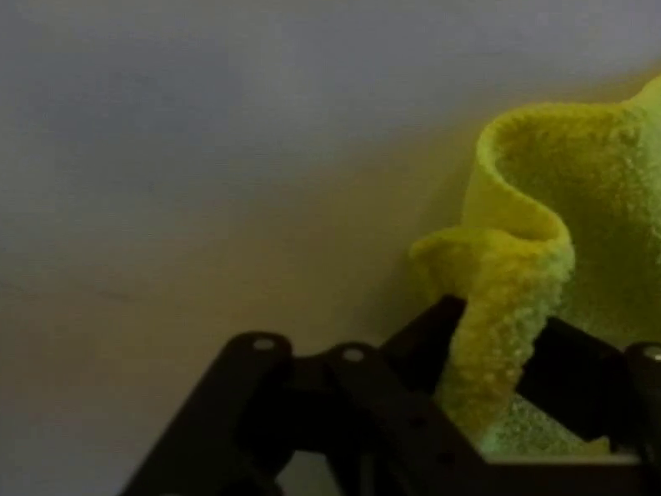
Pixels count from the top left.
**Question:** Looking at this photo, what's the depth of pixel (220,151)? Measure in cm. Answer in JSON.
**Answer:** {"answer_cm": 14}

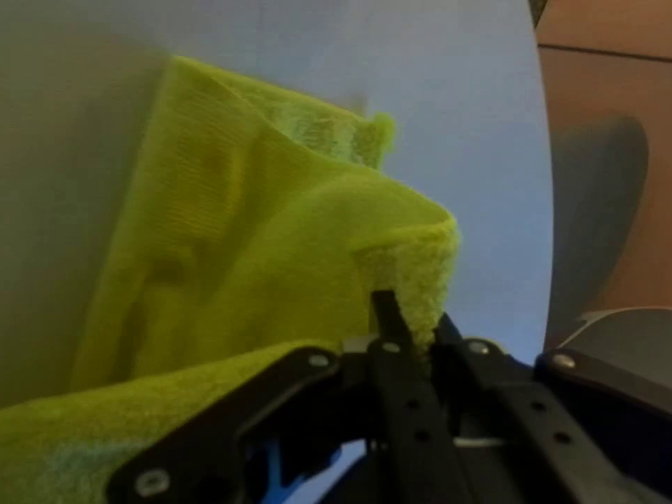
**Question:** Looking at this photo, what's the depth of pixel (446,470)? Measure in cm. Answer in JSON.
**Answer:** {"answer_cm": 8}

